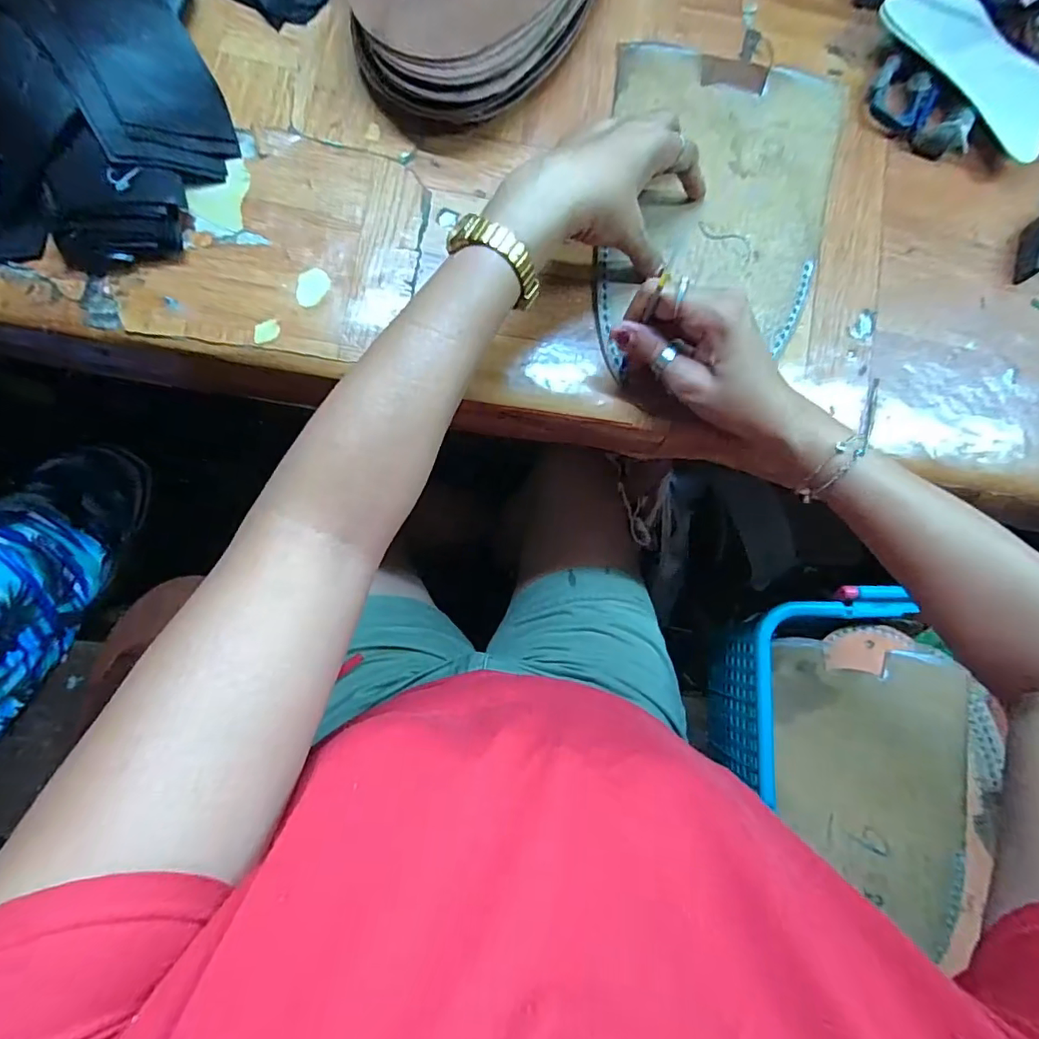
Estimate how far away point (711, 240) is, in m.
0.406
